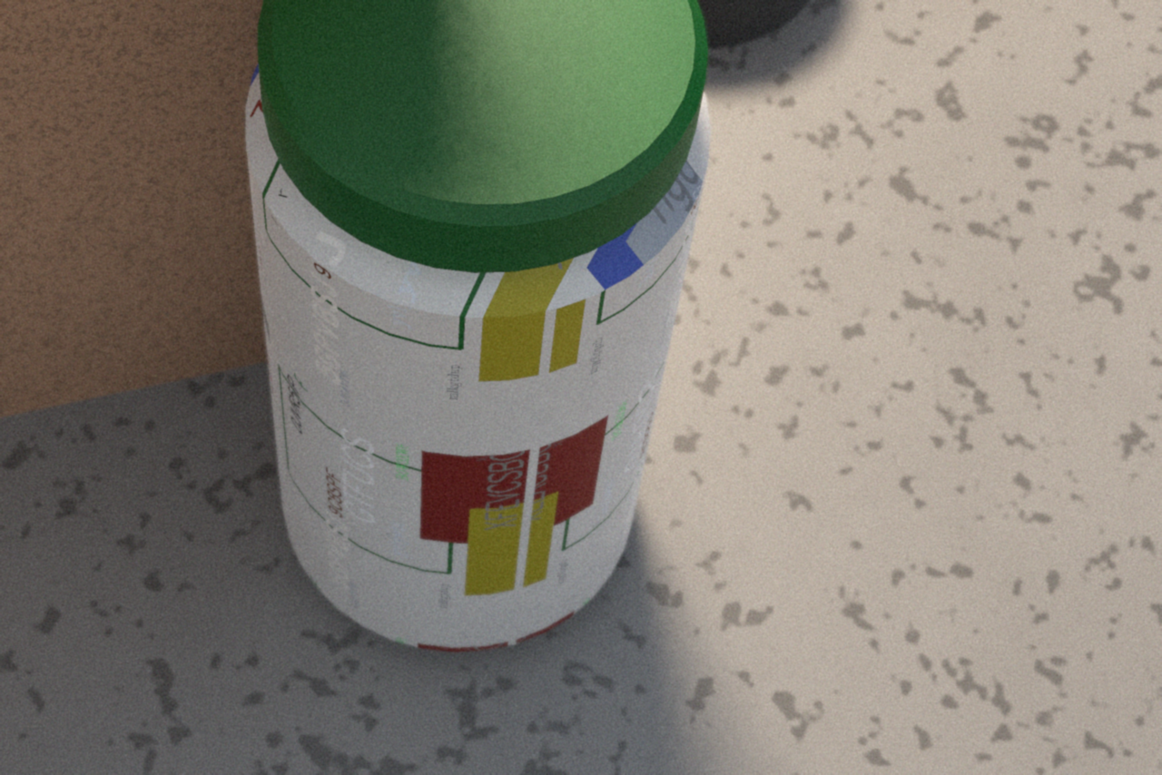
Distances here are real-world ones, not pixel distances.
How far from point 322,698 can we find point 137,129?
108 millimetres

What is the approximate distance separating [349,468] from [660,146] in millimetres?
86

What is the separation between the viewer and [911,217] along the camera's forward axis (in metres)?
0.453

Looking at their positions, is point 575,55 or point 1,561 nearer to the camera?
point 575,55

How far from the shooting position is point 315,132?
0.280m

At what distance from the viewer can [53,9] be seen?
321mm

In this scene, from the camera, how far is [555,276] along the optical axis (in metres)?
0.292

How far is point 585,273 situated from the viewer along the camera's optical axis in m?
0.294

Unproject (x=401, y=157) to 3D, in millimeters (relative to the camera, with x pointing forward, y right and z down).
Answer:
(279, -23, -29)

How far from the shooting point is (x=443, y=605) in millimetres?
374

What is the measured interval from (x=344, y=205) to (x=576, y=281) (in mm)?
33

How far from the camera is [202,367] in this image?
16.53 inches

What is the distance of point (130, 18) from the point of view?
328mm

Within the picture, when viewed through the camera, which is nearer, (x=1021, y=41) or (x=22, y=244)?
(x=22, y=244)

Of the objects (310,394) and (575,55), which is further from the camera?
(310,394)

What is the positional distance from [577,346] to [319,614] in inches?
4.55

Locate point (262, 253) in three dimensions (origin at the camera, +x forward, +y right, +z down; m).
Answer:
(0.316, -0.046, -0.019)
